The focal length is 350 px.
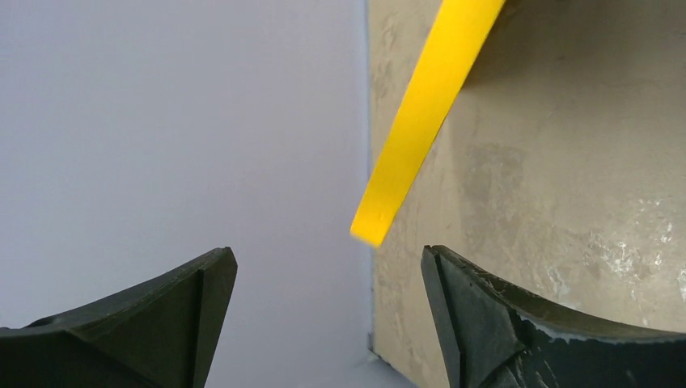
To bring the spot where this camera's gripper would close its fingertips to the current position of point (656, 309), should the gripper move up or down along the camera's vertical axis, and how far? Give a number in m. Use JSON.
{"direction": "down", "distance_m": 0.069}

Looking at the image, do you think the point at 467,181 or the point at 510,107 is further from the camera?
the point at 467,181

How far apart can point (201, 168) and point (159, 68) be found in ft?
0.49

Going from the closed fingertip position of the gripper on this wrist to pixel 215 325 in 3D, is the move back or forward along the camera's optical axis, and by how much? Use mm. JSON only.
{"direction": "back", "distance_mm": 19}

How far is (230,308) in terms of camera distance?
569mm

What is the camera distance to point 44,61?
42.8 cm

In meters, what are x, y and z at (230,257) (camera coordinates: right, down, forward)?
(-0.050, 0.026, 0.149)

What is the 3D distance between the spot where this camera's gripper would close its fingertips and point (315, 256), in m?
0.50

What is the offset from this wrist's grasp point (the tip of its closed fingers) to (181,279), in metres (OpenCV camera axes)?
(-0.043, 0.000, -0.044)

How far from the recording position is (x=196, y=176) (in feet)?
1.72

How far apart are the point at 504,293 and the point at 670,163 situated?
0.936ft

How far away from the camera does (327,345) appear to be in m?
0.67

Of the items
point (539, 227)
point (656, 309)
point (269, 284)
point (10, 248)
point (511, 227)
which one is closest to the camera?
point (656, 309)

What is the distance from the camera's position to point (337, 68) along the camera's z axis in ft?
2.03

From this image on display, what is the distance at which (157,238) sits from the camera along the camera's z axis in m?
0.51

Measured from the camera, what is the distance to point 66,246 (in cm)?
45.8

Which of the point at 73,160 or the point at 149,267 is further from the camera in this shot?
the point at 149,267

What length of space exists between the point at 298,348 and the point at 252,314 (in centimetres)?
11.8

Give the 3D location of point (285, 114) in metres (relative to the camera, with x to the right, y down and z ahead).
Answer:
(-0.104, -0.139, 0.582)

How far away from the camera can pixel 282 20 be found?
0.56 meters

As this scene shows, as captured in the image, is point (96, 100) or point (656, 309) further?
point (96, 100)

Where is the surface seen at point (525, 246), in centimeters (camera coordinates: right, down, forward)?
(19.8, 5.5, 38.5)

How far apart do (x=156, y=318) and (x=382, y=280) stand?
22.34 inches

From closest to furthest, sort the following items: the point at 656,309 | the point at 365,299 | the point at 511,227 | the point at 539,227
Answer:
the point at 656,309, the point at 539,227, the point at 511,227, the point at 365,299

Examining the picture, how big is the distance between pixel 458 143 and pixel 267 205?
1.043 ft

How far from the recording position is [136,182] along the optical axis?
1.600 ft

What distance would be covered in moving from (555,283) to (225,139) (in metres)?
0.48
